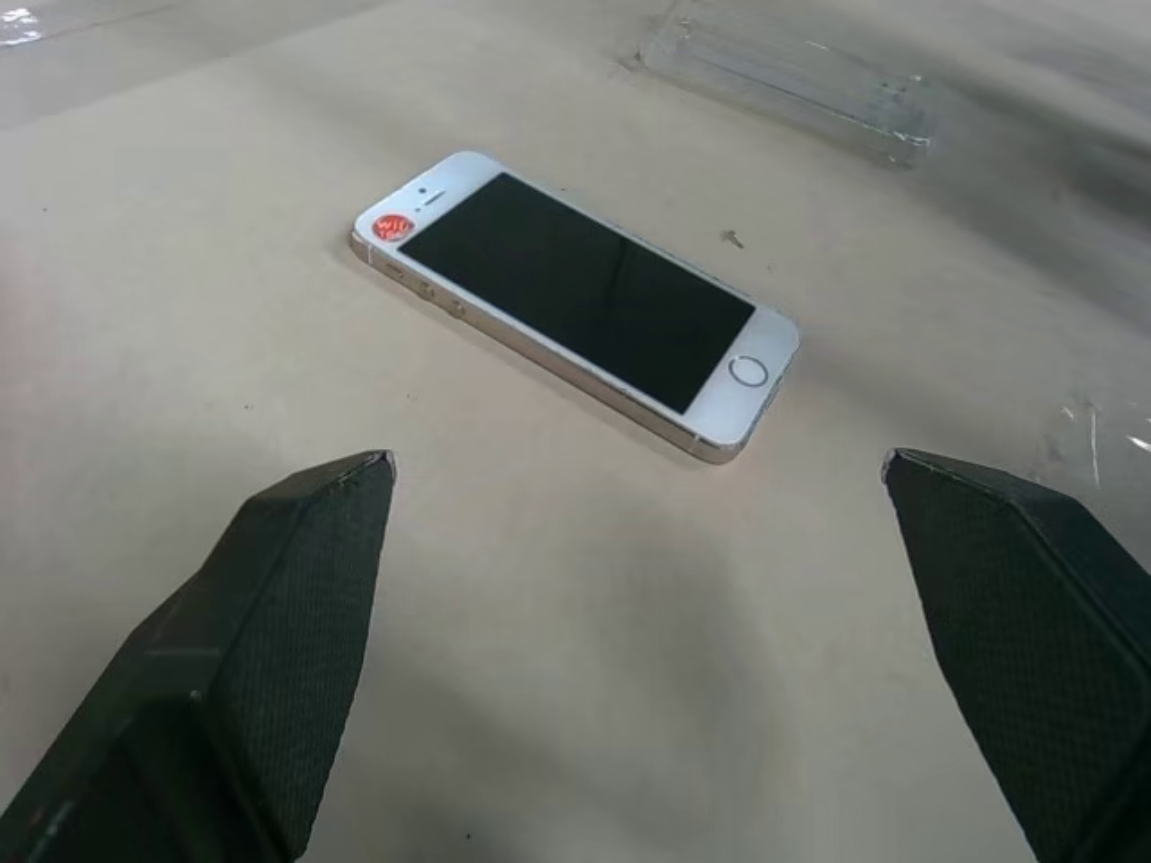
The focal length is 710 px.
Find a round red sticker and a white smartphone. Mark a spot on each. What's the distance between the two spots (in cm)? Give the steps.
Round red sticker: at (392, 225), depth ≈ 18.9 cm
White smartphone: at (572, 292), depth ≈ 18.7 cm
Offset in the image plane ≈ 5.1 cm
Depth offset = 18.9 − 18.7 = 0.2 cm
Straight-line distance = √(offset in the image plane² + depth offset²) = √(5.1² + 0.2²) = 5.1 cm
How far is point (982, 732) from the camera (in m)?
0.08
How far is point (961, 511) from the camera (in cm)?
8.1
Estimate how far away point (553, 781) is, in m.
0.11
